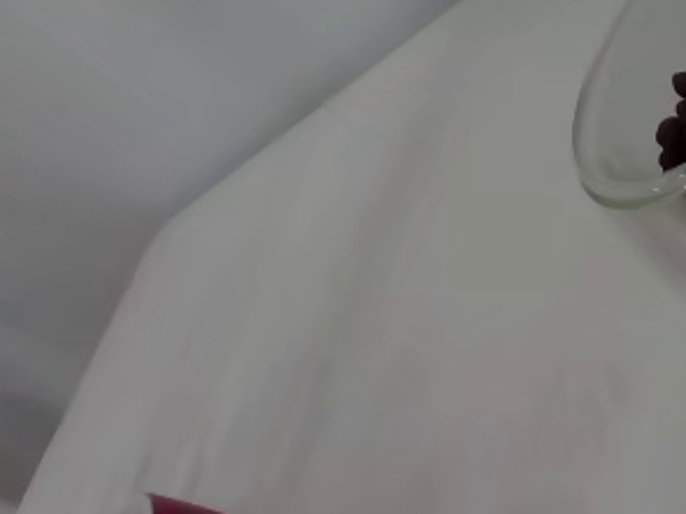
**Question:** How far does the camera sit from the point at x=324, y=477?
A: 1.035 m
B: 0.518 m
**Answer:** B: 0.518 m

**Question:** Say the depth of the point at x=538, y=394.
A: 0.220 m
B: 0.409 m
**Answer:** B: 0.409 m

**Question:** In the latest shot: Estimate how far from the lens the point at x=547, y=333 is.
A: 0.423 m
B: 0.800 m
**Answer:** A: 0.423 m

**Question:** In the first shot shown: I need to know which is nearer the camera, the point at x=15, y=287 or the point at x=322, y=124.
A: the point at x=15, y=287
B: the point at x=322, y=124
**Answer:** B: the point at x=322, y=124

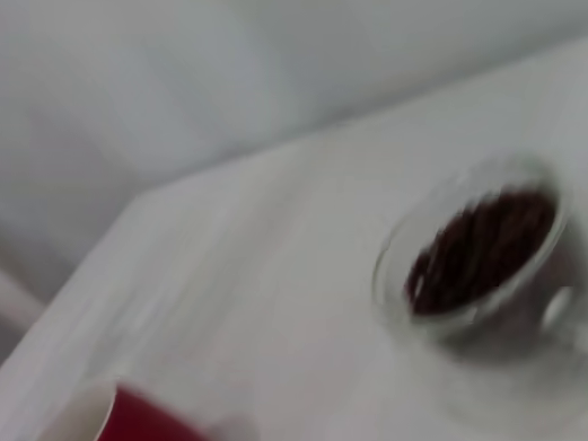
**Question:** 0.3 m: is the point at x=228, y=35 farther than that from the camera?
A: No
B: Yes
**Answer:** B: Yes

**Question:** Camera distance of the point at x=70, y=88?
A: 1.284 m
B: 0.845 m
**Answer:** B: 0.845 m

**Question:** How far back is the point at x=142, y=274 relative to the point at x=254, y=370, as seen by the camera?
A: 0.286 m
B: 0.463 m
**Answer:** A: 0.286 m

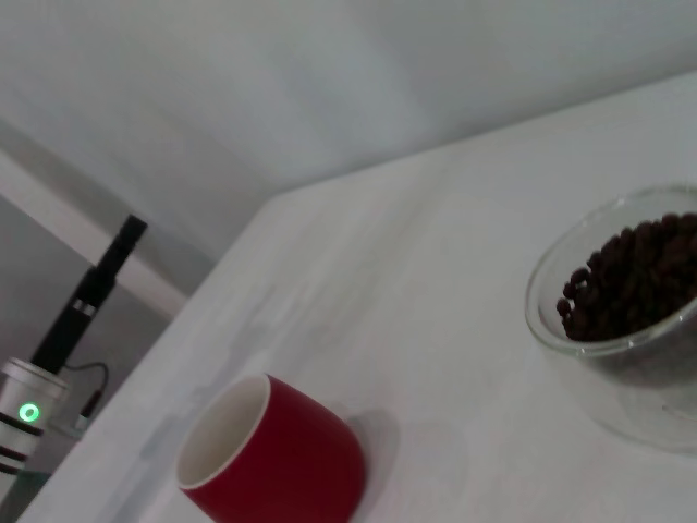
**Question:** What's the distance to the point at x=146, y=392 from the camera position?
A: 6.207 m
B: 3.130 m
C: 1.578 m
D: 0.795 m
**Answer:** D: 0.795 m

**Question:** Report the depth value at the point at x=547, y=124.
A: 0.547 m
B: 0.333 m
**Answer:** A: 0.547 m

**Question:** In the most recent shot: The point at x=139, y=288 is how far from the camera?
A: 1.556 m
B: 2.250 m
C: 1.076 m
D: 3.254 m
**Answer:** A: 1.556 m

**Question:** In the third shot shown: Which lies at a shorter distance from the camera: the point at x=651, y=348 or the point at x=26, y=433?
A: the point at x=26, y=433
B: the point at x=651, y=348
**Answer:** B: the point at x=651, y=348

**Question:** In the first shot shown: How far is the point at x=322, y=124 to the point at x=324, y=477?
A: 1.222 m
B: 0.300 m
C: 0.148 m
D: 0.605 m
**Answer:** B: 0.300 m

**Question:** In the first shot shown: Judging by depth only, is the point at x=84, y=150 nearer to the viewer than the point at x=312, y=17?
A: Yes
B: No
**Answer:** B: No

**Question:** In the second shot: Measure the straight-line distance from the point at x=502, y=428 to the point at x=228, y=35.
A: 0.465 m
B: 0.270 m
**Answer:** A: 0.465 m

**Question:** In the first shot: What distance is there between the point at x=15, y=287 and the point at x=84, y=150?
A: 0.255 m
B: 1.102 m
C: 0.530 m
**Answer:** A: 0.255 m

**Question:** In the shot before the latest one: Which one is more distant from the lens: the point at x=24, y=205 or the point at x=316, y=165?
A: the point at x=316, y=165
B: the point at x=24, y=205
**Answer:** B: the point at x=24, y=205

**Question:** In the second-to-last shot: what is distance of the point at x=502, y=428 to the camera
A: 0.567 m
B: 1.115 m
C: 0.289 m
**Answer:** C: 0.289 m

